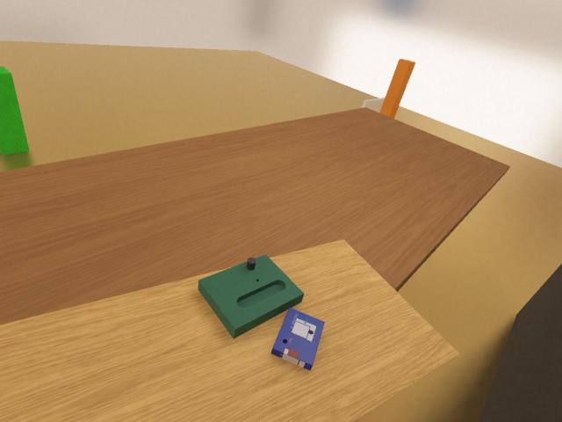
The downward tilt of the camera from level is 33°.
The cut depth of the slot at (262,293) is 11 mm.
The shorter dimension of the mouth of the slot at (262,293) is 22 mm.
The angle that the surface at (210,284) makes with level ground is 0°.
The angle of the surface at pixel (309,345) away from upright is 90°.
